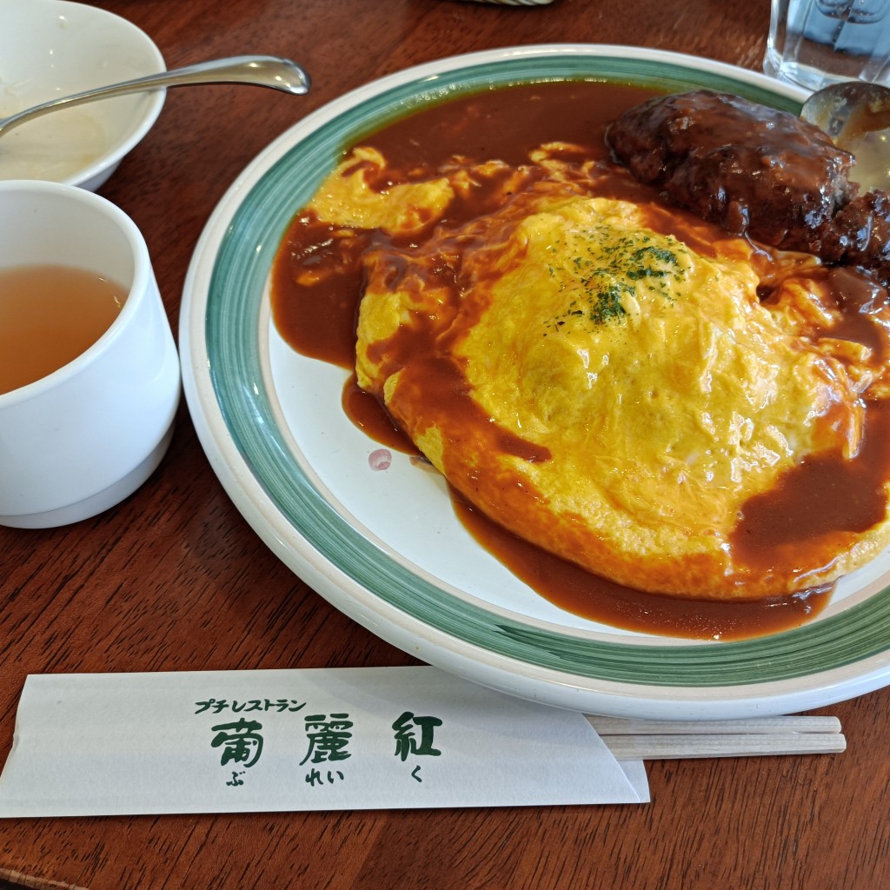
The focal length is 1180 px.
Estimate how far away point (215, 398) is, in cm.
32.5
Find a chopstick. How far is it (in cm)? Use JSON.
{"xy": [718, 737], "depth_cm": 29.3}
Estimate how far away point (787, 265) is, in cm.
38.2
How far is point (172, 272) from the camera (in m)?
0.389
